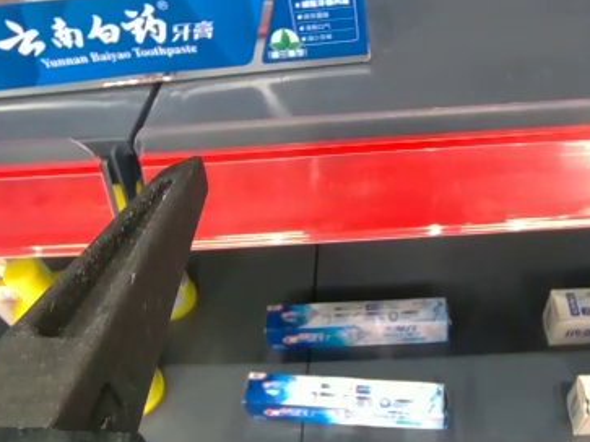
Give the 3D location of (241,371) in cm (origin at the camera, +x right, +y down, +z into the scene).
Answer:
(-5.9, 17.1, 62.3)

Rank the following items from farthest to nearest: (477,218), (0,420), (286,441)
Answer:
1. (286,441)
2. (477,218)
3. (0,420)

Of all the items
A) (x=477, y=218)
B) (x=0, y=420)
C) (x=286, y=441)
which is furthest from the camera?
(x=286, y=441)

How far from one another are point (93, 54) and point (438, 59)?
0.488 feet

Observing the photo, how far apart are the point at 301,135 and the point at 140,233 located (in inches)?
4.47

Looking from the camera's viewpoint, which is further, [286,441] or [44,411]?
[286,441]

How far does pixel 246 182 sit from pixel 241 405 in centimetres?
44.2

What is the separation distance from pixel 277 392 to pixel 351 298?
152 mm

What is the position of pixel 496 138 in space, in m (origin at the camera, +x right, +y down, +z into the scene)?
(0.077, -0.031, 0.193)

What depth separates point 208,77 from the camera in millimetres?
243

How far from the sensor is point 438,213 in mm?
206

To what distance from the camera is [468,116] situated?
0.646 ft

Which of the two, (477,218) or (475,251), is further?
(475,251)

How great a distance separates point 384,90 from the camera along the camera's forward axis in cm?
21.6

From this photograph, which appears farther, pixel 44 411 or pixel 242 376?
pixel 242 376

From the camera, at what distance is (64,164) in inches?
8.83

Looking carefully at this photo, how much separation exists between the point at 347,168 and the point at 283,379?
0.41 m

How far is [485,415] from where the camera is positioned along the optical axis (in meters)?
0.53

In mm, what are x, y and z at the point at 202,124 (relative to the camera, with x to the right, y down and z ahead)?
(-36, -39, 219)

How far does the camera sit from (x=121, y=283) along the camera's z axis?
3.63 inches

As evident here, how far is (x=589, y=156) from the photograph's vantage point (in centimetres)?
18.9

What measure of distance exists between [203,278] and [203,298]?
3.1cm

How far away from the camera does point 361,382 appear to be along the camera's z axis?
22.00 inches
